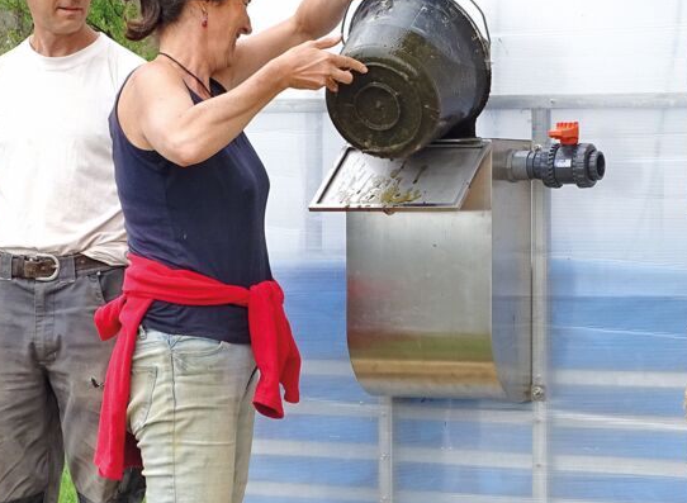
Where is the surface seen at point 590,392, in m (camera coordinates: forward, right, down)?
(3.68, 0.61, 0.35)

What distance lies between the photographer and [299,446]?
13.1 ft

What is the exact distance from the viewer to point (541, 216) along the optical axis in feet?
12.0

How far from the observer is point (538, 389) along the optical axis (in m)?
3.70

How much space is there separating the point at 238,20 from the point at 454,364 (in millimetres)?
951

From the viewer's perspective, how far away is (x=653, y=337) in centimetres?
362

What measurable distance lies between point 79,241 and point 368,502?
3.34 feet

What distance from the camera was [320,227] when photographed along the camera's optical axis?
393cm

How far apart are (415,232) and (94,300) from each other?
3.01ft

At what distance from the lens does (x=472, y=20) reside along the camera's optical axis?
3.46m

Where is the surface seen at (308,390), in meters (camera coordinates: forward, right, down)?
(3.96, -0.09, 0.37)

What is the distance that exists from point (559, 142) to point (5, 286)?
152 cm

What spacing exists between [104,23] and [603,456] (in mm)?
5689

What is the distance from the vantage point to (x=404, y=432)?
3.85m

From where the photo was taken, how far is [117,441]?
3.41 m

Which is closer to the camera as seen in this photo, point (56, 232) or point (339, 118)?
point (339, 118)

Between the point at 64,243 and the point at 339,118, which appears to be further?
the point at 64,243

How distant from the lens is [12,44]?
41.2 feet

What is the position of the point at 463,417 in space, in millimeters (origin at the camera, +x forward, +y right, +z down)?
(3790, 305, 423)

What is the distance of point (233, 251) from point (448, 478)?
89 centimetres
